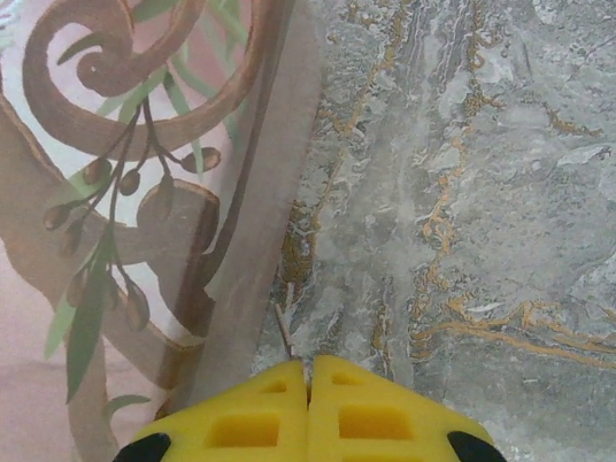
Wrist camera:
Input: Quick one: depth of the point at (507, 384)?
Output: 5.7 in
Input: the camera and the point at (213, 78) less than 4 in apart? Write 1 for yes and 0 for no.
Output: 1
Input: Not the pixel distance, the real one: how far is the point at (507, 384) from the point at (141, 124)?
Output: 5.2 in
